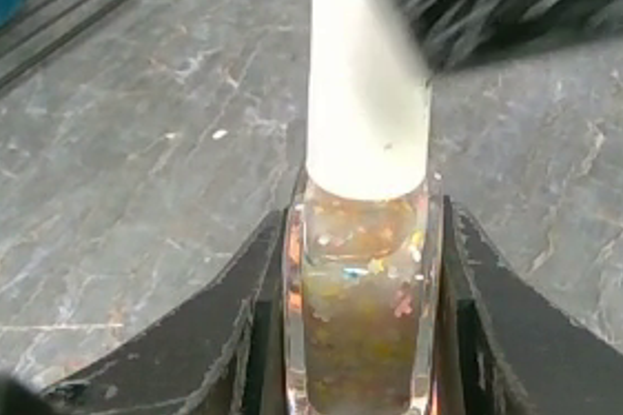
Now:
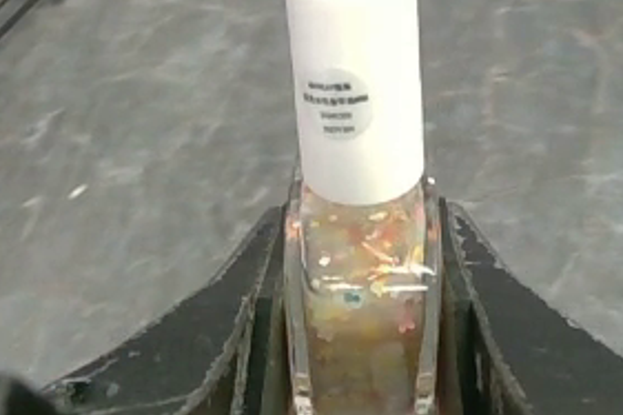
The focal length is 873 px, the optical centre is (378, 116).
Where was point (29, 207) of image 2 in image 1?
[168, 140]
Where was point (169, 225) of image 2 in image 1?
hidden
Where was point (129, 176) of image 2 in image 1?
[272, 128]
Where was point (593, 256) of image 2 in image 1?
out of view
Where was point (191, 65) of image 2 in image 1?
hidden
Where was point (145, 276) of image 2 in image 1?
hidden
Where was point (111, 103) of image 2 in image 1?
[269, 52]
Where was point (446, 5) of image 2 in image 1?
out of view
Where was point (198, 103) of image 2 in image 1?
hidden
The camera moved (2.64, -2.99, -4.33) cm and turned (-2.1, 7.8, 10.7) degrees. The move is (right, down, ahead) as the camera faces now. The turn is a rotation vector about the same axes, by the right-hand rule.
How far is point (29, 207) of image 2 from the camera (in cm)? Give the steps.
In image 1: (168, 140)
Lens distortion: small
Without the rotation = (168, 140) rotated by (2.1, -7.8, -10.7) degrees = (44, 160)
Parallax in y = 160 − 207 = -47 px
Pixels from centre = 160 − 116 = 44 px
Depth = (focal length × move down − pixels from centre × move ahead) / parallax = (873 × (-2.99) − 44 × (-4.33)) / (-47) = (-2610.27 − (-190.52)) / (-47) = -2419.75 / (-47) = 51.5 cm
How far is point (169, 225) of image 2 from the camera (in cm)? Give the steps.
In image 1: hidden, so can't triangulate
Estimated depth ≈ 50.8 cm
